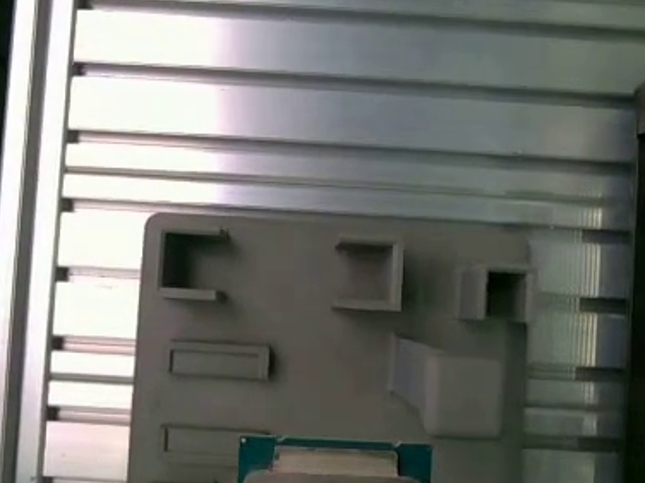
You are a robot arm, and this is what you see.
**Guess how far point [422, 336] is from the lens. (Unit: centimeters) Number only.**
38.3

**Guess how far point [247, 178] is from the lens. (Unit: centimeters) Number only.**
39.3

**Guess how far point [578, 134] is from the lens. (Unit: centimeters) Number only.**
40.3

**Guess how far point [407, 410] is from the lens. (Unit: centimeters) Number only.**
37.9

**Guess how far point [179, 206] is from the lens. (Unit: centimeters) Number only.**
39.1

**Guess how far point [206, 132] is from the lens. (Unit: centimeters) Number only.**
39.3

